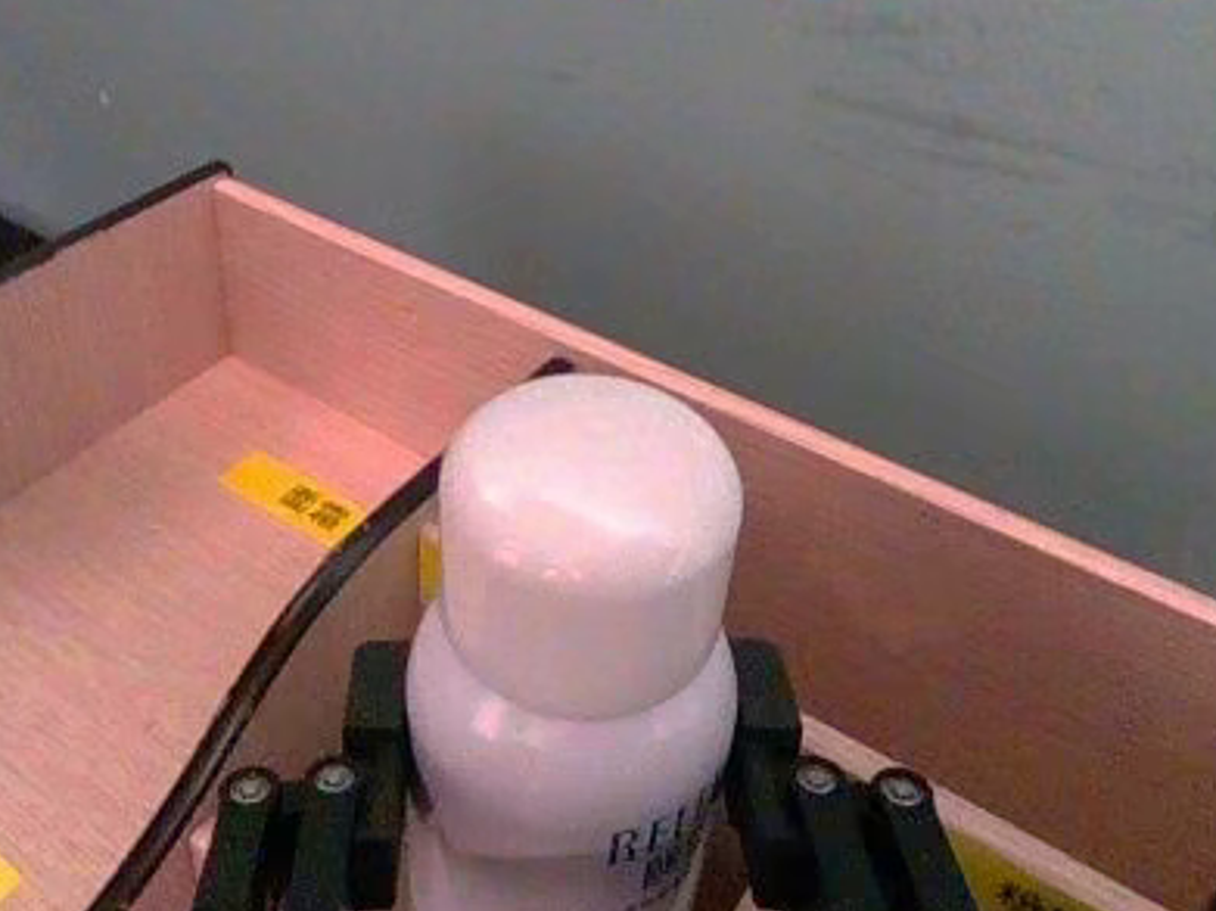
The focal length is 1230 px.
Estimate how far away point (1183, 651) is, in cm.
20.2
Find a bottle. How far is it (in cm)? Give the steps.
Pixel: (567, 673)
Edges: (412, 661), (732, 667)
Size in the image = sqrt((732 - 412)^2 + (667 - 661)^2) = 320 px
Actual size ≈ 3.8 cm
Distance from the camera = focal length * actual size / size in the image = 1230 * 3.8 / 320 = 14.6 cm
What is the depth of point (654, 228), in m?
0.350
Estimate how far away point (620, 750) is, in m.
0.139
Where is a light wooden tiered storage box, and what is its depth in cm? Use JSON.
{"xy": [23, 589], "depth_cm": 26.4}
